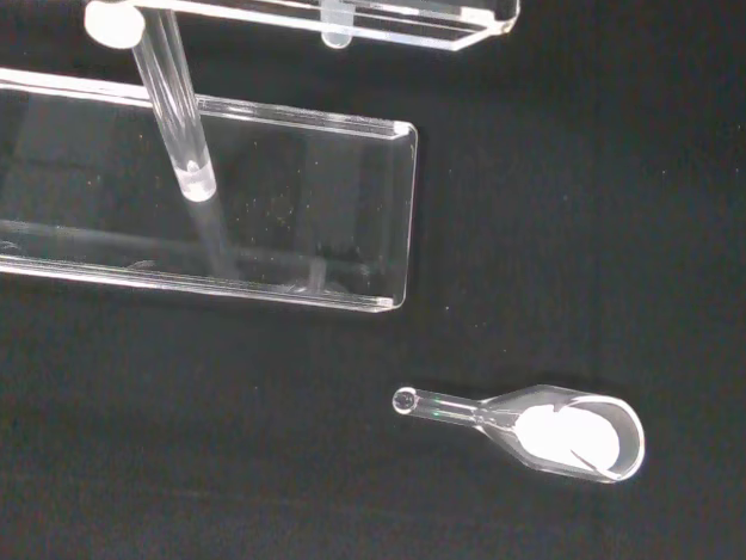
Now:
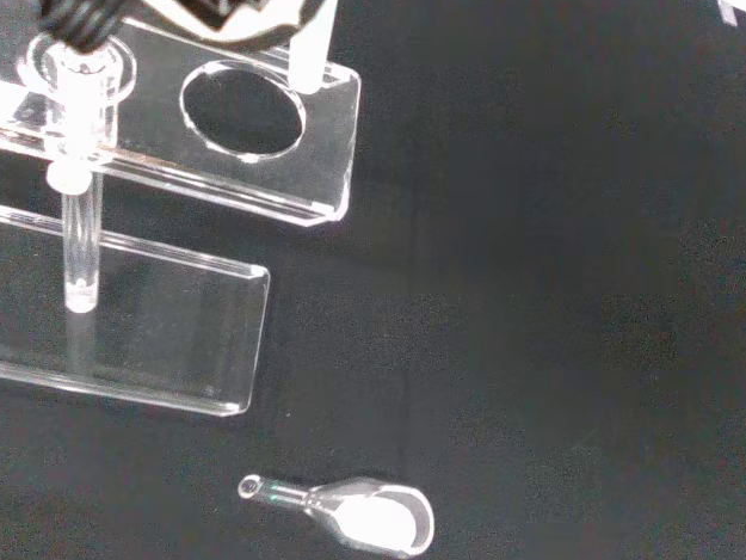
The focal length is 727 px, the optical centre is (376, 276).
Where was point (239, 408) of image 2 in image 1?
[393, 303]
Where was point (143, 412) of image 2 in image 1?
[281, 315]
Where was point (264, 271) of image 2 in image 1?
[409, 128]
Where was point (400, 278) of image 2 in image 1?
[585, 123]
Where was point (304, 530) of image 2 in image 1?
[477, 451]
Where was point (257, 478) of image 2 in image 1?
[413, 390]
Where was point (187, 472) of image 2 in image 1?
[337, 382]
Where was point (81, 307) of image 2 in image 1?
[200, 194]
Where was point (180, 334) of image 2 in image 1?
[315, 219]
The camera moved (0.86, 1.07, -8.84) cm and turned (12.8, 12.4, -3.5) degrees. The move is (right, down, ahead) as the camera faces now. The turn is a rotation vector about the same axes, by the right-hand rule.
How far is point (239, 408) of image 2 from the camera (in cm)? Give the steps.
Match in image 1: (393, 303)
Lens distortion: small
Without the rotation = (393, 303) rotated by (-12.8, -12.4, 3.5) degrees = (224, 469)
Disparity in y = 469 - 408 = 61 px
Pixels from centre = 469 - 276 = 193 px
Depth = (focal length * move down - pixels from centre * move ahead) / disparity = (727 * 1.07 - 193 * (-8.84)) / 61 = (777.89 - (-1706.12)) / 61 = 2484.01 / 61 = 40.7 cm
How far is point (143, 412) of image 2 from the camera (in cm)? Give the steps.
Match in image 1: (281, 315)
Lens distortion: small
Without the rotation = (281, 315) rotated by (-12.8, -12.4, 3.5) degrees = (98, 479)
Disparity in y = 479 - 412 = 67 px
Pixels from centre = 479 - 276 = 203 px
Depth = (focal length * move down - pixels from centre * move ahead) / disparity = (727 * 1.07 - 203 * (-8.84)) / 67 = (777.89 - (-1794.52)) / 67 = 2572.41 / 67 = 38.4 cm
